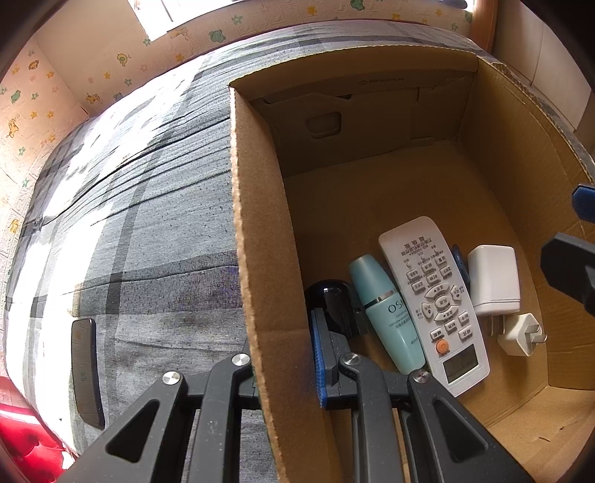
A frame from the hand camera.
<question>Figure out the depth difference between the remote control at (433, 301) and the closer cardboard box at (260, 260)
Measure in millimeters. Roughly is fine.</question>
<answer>50</answer>
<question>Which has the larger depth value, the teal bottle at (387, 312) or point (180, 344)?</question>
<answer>point (180, 344)</answer>
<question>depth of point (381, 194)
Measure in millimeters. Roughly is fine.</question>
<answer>186</answer>
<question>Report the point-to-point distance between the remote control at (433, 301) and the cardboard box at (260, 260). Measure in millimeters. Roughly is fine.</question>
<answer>120</answer>
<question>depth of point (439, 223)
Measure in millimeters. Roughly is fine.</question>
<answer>164</answer>
